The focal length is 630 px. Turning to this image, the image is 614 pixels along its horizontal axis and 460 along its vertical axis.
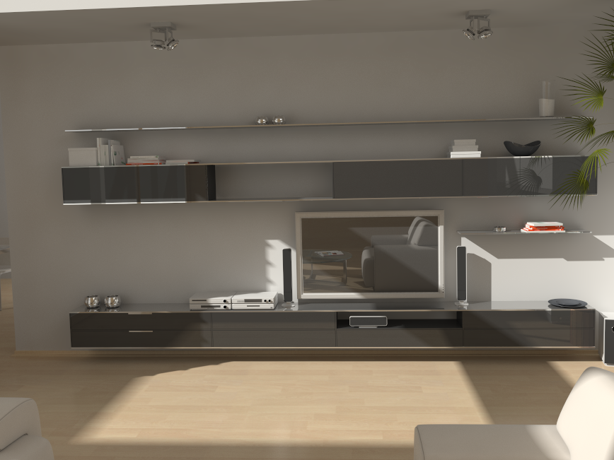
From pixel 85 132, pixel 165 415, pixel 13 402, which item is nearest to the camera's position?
pixel 13 402

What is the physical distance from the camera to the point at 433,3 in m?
4.18

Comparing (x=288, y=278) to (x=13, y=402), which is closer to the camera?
(x=13, y=402)

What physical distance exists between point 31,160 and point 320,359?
301cm

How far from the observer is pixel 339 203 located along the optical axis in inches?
207

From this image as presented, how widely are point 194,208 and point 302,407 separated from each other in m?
1.99

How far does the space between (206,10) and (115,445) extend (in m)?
2.86

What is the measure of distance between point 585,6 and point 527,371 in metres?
2.73

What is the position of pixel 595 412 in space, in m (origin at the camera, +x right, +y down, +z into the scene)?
(1.00, 0.63, 2.18)

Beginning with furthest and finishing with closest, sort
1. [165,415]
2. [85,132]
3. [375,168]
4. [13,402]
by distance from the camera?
[85,132]
[375,168]
[165,415]
[13,402]

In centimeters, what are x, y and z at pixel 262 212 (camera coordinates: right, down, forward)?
(-38, -15, 532)

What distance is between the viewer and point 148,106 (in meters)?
5.29

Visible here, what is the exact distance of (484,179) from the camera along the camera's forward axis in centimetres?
486

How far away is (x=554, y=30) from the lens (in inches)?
196

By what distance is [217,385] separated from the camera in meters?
4.74

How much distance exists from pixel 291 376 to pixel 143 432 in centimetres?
132

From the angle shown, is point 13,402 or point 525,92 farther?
point 525,92

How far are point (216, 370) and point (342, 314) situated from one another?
1150 millimetres

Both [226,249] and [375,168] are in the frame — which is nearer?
[375,168]

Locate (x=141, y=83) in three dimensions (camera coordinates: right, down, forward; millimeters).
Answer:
(-1394, -1242, 5273)

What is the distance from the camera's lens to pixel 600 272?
203 inches

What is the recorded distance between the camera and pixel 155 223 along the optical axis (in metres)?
5.40

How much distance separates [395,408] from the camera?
422 centimetres
